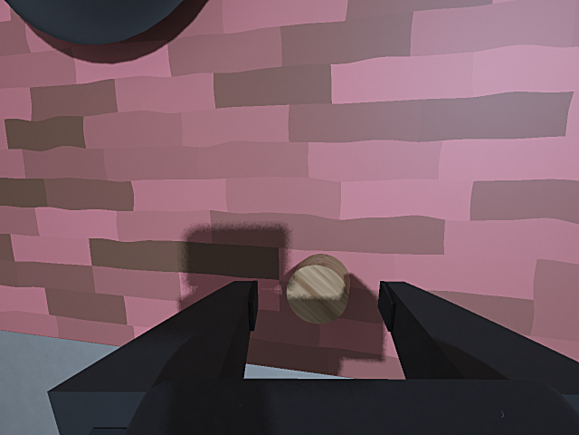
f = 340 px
| the cylinder at pixel (318, 289) distance from viewpoint | 17.5 centimetres. |
| the surface at (505, 280)–the cylinder at pixel (318, 289) distance | 9.6 centimetres. |
| the surface at (475, 16) camera depth | 15.8 centimetres. |
| the surface at (459, 14) distance to camera | 15.9 centimetres. |
| the surface at (423, 196) / the surface at (414, 274) distance | 4.3 centimetres. |
| the surface at (505, 280) distance to camera | 17.3 centimetres. |
